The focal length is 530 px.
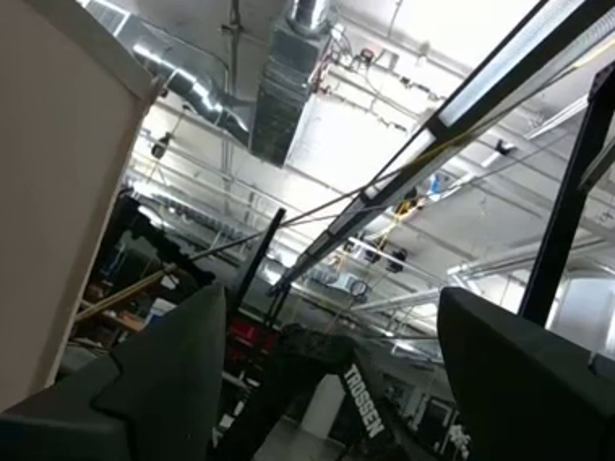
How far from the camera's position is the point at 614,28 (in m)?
1.327

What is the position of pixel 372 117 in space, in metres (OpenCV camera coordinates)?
(0.428, -0.752, 3.503)

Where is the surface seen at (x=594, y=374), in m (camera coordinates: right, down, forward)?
(0.037, 0.019, 0.070)

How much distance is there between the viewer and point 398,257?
5.277 m

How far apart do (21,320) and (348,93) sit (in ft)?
11.052

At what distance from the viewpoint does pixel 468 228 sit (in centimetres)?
439.7

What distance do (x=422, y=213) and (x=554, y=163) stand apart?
142.7 cm

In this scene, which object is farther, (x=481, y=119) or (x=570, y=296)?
(x=570, y=296)

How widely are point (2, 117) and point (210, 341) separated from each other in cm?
17.7

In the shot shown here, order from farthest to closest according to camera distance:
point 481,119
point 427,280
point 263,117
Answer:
point 427,280
point 263,117
point 481,119

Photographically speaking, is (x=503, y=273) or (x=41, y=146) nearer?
(x=41, y=146)

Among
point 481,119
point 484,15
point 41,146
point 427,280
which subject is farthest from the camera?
point 427,280

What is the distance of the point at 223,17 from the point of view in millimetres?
3329

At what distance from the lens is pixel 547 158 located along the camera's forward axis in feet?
10.688

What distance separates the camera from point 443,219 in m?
4.470

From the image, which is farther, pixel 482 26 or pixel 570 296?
pixel 570 296

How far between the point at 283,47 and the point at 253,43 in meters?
0.599

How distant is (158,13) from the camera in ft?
11.872

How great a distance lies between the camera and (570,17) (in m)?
1.353

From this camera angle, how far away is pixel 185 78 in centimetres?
383.8

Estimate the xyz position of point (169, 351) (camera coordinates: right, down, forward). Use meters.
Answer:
(-0.020, 0.017, 0.075)

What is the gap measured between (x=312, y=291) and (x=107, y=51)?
16.466 ft

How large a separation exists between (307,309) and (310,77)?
273.9cm
